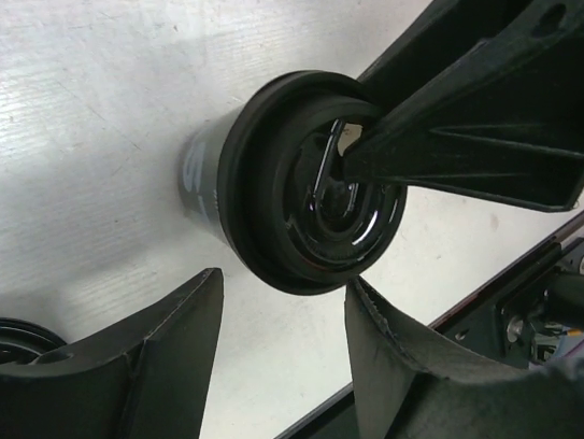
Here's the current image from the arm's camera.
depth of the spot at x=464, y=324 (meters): 0.40
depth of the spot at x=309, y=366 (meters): 0.30
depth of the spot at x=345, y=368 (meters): 0.32
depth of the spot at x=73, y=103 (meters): 0.20
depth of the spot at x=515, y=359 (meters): 0.46
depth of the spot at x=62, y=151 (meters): 0.20
